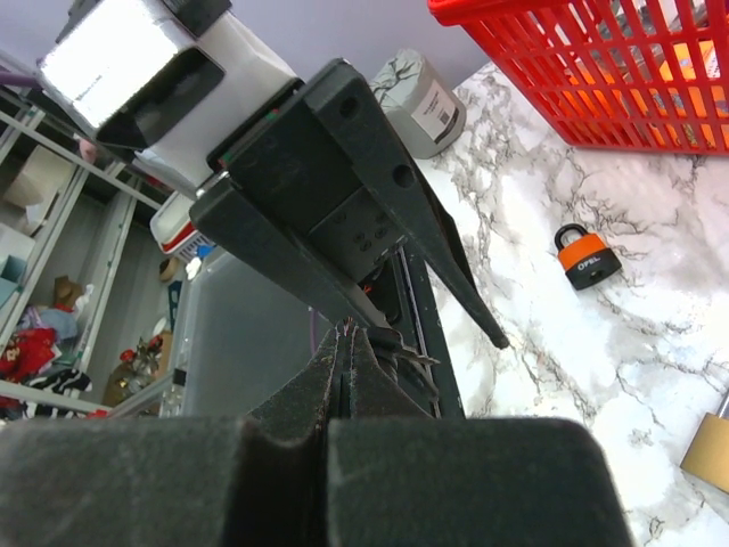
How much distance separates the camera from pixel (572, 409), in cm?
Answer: about 38.9 centimetres
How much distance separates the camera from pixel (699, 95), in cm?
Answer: about 33.5 centimetres
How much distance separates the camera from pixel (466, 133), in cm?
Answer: about 64.1 centimetres
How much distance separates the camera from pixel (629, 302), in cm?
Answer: about 39.7 centimetres
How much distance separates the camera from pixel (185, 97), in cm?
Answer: about 15.7 centimetres
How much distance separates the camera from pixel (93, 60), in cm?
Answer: about 12.4 centimetres
